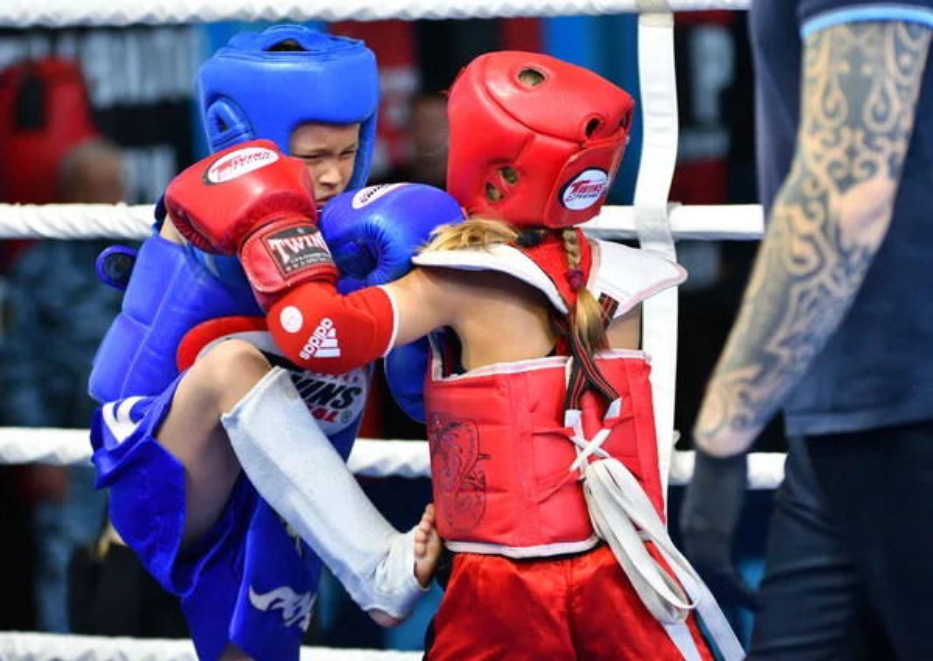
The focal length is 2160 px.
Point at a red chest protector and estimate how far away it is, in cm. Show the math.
Location: (531, 420)
Edge pixels: (487, 551), (608, 243)
Size in pixels = √((608 - 487)² + (551 - 243)²) = 331 px
Real size ≈ 42.8 cm
Distance from the camera = focal length × real size / size in pixels = 2160 × 42.8 / 331 = 279.3 cm
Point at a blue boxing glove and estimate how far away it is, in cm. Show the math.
Location: (383, 229)
Edge pixels: (330, 249), (454, 199)
Size in pixels = √((454 - 330)² + (249 - 199)²) = 134 px
Real size ≈ 17.4 cm
Distance from the camera = focal length × real size / size in pixels = 2160 × 17.4 / 134 = 280.5 cm
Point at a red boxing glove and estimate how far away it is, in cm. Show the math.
Location: (254, 216)
Edge pixels: (193, 165), (335, 282)
Size in pixels = √((335 - 193)² + (282 - 165)²) = 184 px
Real size ≈ 23.5 cm
Distance from the camera = focal length × real size / size in pixels = 2160 × 23.5 / 184 = 275.9 cm
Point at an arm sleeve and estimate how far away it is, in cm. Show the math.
Location: (333, 327)
Edge pixels: (269, 327), (395, 327)
Size in pixels = 395 - 269 = 126 px
Real size ≈ 15.8 cm
Distance from the camera = focal length × real size / size in pixels = 2160 × 15.8 / 126 = 270.9 cm
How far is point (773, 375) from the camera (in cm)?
227.8
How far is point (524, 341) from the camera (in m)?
2.80
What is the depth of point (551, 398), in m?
2.78
